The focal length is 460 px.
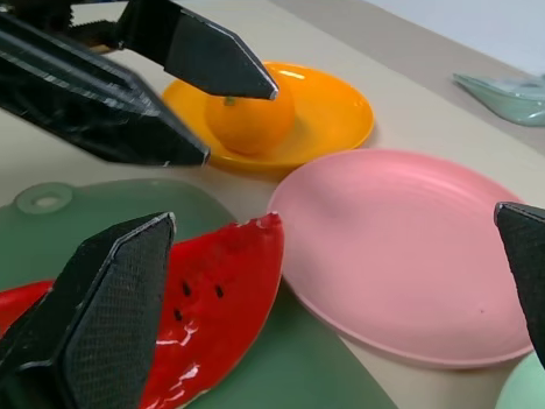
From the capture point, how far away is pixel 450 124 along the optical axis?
47.5cm

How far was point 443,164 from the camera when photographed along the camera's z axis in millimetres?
359

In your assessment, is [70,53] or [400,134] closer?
[70,53]

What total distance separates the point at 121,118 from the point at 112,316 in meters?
0.070

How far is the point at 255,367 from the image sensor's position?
0.231 m

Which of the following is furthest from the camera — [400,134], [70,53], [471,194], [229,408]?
[400,134]

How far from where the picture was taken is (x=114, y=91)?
12.4 cm

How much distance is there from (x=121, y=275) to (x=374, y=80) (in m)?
0.520

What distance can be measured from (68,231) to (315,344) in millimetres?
172

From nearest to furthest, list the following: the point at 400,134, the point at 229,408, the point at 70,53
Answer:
the point at 70,53 → the point at 229,408 → the point at 400,134

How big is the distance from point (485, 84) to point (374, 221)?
1.004 ft

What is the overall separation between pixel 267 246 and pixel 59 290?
0.159m

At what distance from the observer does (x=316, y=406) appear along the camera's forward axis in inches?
8.58

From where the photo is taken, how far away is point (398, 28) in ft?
2.354

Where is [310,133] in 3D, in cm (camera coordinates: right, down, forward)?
(3.6, -6.6, 42.5)

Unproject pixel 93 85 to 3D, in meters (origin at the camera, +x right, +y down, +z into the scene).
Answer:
(-0.047, -0.032, 0.123)

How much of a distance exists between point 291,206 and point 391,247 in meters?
0.076

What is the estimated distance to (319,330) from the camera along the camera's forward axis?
0.251m

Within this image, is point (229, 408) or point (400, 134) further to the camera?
point (400, 134)

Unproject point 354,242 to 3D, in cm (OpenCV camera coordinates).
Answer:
(5.6, 2.6, 30.8)

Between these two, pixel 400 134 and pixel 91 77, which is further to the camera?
pixel 400 134

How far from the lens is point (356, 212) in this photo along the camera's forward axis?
334 mm

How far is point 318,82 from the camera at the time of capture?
480 millimetres
